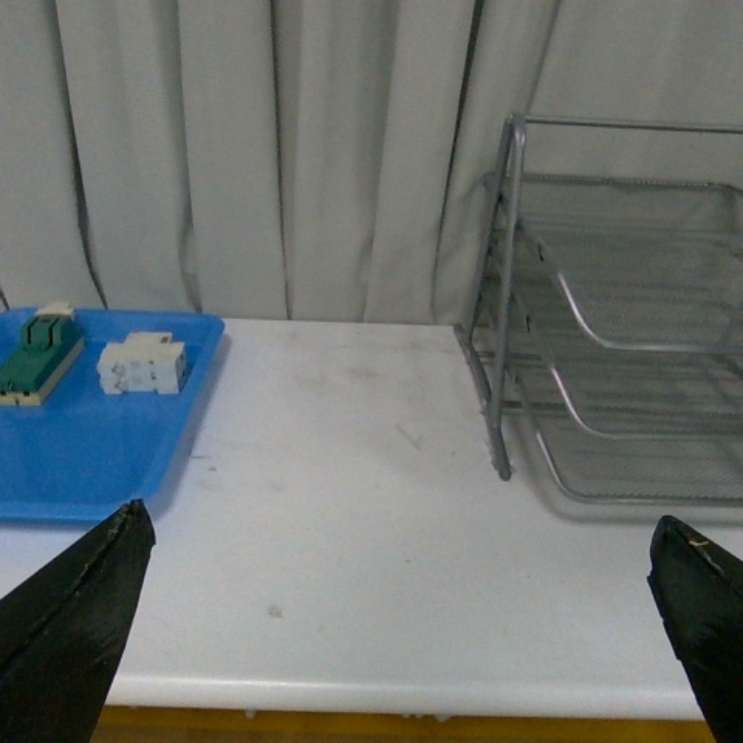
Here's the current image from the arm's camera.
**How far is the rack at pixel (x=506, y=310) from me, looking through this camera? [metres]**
0.522

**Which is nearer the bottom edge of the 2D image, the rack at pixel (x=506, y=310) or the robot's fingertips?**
the robot's fingertips

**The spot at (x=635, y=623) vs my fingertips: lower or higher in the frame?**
lower

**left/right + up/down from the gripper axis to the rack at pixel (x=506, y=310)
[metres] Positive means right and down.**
[0.137, 0.140]

